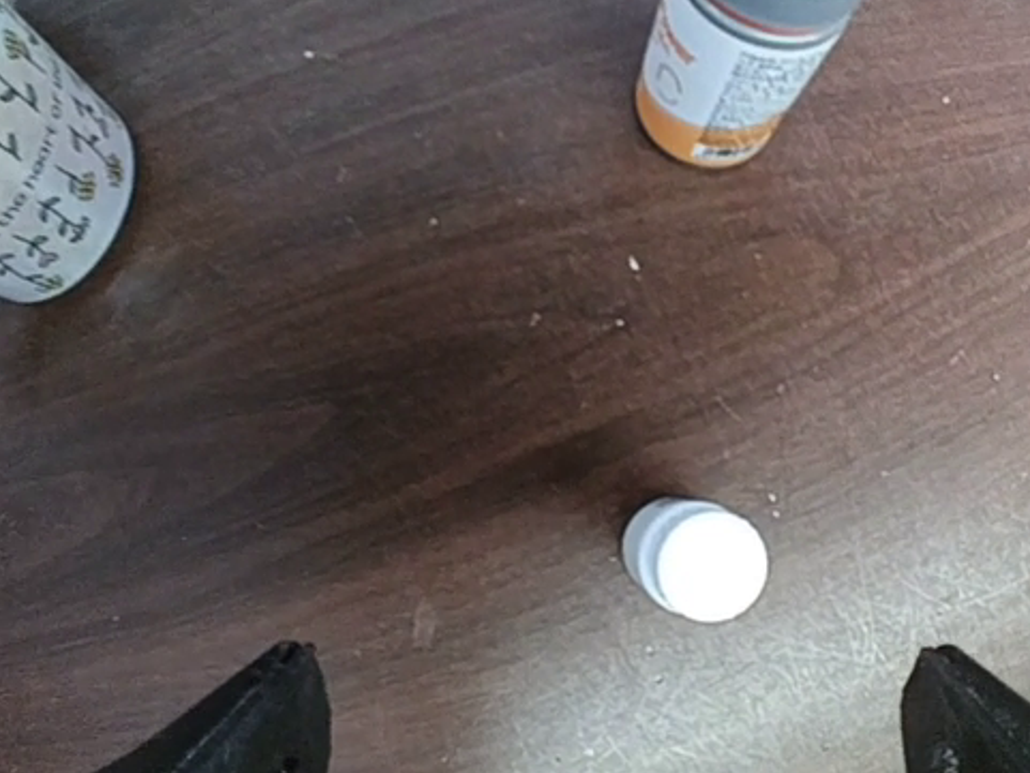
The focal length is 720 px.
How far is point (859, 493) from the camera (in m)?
0.24
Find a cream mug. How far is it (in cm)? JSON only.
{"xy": [18, 153], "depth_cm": 16.0}
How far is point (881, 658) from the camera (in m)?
0.23
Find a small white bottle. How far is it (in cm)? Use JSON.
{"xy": [692, 553], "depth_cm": 17.5}
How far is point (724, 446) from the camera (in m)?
0.24
